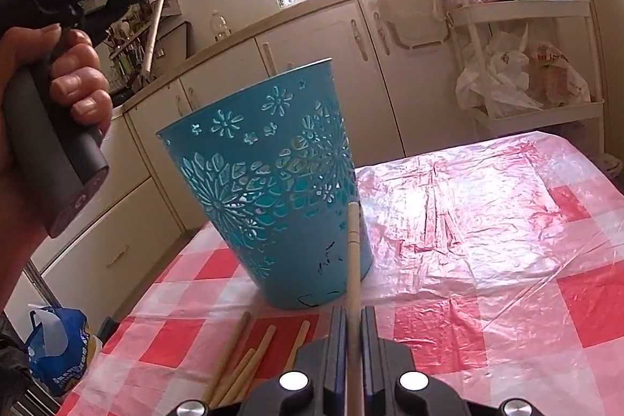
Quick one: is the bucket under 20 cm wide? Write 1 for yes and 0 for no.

1

